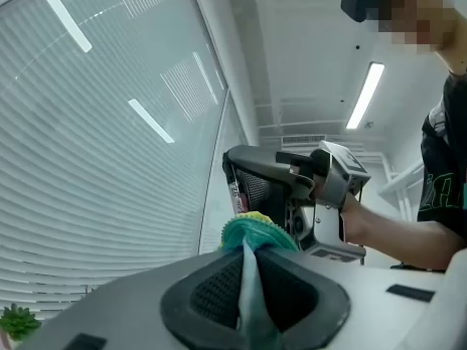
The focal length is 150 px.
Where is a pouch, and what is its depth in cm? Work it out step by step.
Position in the image: (256, 233)
Edge pixels: (221, 231), (285, 231)
Size in the image = 285 - 221 = 64 px
Actual size ≈ 4.5 cm
Depth = focal length × actual size / size in the image = 150 × 4.5 / 64 = 10.5 cm
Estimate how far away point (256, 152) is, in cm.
17.5
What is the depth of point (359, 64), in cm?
171.4
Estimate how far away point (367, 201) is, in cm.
263.6
